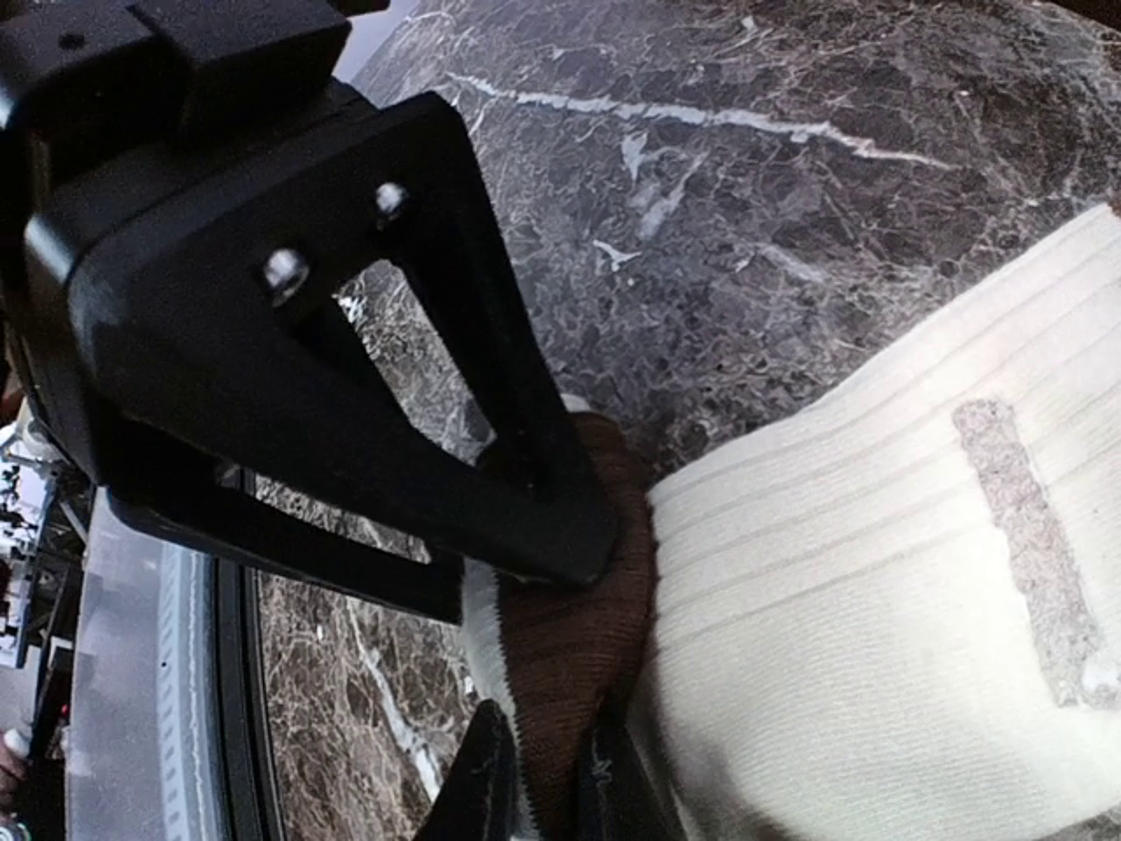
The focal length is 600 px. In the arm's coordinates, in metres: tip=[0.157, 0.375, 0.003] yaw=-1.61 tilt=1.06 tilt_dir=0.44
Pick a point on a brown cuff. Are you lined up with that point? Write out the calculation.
Brown cuff: pixel (568, 649)
Spot straight below the gripper: (546, 726)
Offset right in the image ≈ 0.012 m
Offset up in the image ≈ 0.012 m
Image right, in the arm's axes = (cos(yaw), sin(yaw)) = (cos(-1.61), sin(-1.61)) = (-0.039, -0.999)
Image up, in the arm's axes = (-sin(yaw), cos(yaw)) = (0.999, -0.039)
Move = offset right * image right + offset up * image up = 0.012 * (-0.039, -0.999) + 0.012 * (0.999, -0.039) = (0.012, -0.012) m
New position = tip + move = (0.157, 0.375) + (0.012, -0.012) = (0.169, 0.363) m
Length of the move = sqrt(0.012^2 + (-0.012)^2) = 0.017 m
Lined up (within 0.02 m)? 0.017 < 0.02, so yes
